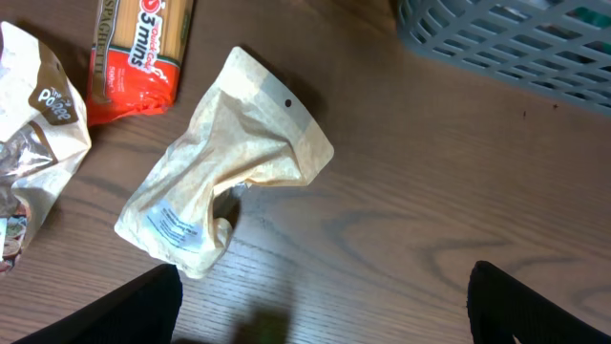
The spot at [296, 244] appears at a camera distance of 33.6 centimetres.
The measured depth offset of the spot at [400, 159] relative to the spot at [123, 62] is 6.1 centimetres.
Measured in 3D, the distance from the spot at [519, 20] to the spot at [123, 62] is 31.9 centimetres.
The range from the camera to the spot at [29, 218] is 28.6 centimetres.
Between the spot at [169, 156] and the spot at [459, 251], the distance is 33.3 centimetres.
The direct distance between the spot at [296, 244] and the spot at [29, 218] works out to 25.5 centimetres.
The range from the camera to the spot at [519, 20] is 20.4 centimetres.
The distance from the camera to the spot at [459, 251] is 35.0 centimetres.
